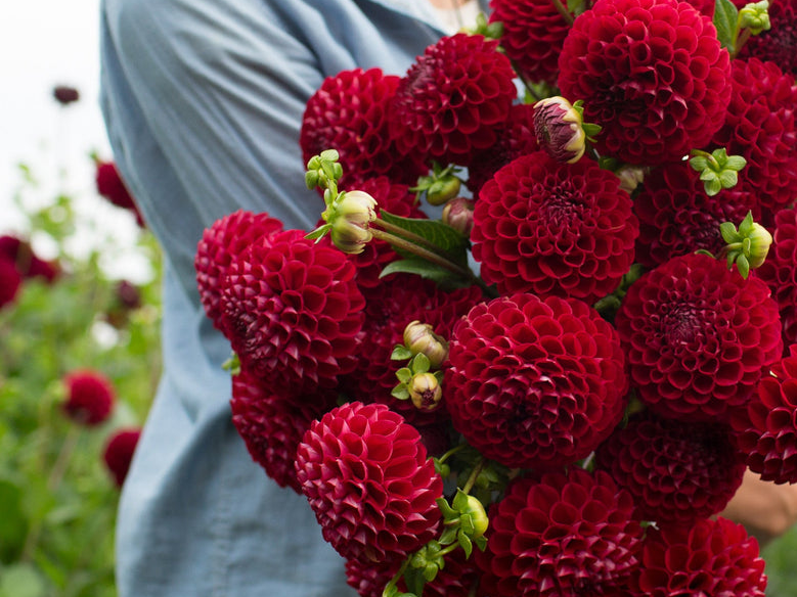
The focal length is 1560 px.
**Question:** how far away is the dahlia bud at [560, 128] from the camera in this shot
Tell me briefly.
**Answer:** 76.5 centimetres from the camera.

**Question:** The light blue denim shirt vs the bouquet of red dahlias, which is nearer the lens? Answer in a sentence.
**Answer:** The bouquet of red dahlias is closest.

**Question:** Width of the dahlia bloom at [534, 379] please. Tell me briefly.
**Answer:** The dahlia bloom at [534, 379]: about 8.8 centimetres.

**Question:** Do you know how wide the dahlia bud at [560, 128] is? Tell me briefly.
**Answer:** About 2.4 centimetres, judging by the image.

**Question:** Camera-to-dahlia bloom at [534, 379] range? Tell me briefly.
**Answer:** About 74.1 centimetres.

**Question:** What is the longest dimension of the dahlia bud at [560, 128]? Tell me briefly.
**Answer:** close to 3.5 centimetres

